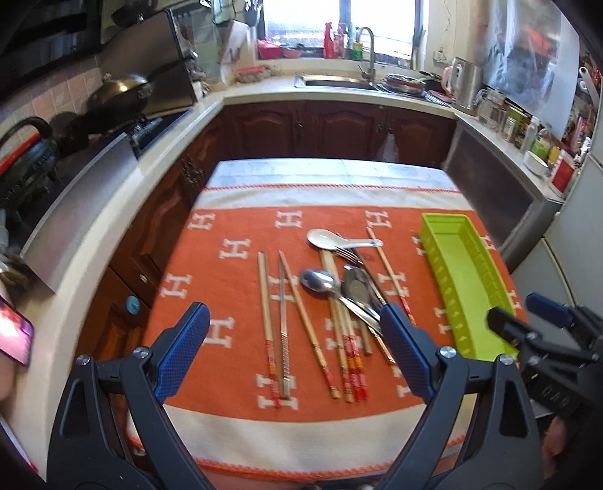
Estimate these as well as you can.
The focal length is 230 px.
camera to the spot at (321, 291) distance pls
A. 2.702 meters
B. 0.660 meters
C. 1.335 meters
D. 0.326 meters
D
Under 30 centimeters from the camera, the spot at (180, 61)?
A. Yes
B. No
B
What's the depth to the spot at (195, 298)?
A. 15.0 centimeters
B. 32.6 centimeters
B
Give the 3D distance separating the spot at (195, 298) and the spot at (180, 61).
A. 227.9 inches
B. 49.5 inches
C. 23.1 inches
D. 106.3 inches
C
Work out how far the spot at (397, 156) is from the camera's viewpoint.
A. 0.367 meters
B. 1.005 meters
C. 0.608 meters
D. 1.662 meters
B
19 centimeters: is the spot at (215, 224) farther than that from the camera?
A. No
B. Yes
B
